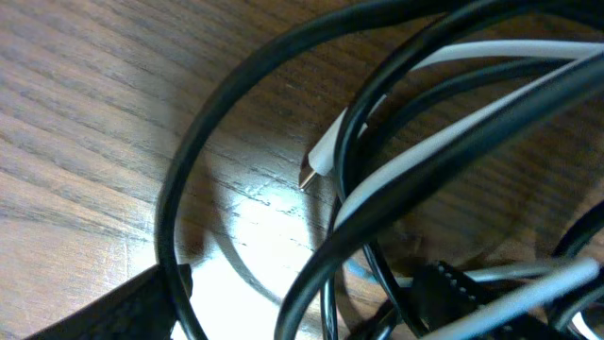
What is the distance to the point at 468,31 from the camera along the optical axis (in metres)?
0.07

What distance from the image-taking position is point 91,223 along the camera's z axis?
94 mm

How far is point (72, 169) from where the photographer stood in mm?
87

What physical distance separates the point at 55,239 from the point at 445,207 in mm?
122

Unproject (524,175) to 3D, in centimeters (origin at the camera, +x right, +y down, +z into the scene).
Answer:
(6.2, 0.1, 8.5)

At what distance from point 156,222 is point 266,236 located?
0.112ft

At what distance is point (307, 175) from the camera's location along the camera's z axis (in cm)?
8.7

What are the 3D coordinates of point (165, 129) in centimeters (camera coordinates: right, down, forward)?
(-3.7, -1.1, 8.2)

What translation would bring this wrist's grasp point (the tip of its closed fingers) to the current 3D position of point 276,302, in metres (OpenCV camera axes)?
(-0.009, 0.012, 0.010)

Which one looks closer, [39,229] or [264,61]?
[264,61]

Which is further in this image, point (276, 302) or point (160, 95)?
point (276, 302)

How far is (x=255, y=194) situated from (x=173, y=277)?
0.120ft

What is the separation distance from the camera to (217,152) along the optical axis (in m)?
0.09

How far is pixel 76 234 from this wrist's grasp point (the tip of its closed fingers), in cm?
7.2

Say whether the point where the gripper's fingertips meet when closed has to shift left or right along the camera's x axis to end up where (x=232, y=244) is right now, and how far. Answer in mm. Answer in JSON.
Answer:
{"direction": "left", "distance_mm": 21}

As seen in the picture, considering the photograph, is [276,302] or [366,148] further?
[276,302]

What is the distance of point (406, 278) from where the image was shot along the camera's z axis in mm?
100

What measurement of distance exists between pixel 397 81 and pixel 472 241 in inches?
2.22

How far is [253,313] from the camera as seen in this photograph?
108 mm

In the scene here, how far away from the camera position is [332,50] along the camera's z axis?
7.4 centimetres

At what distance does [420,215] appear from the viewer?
0.299 feet

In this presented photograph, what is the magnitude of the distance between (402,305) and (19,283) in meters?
0.13

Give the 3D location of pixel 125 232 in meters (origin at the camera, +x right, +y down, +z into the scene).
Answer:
(-0.056, 0.020, 0.096)

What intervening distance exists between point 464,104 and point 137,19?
0.08 meters
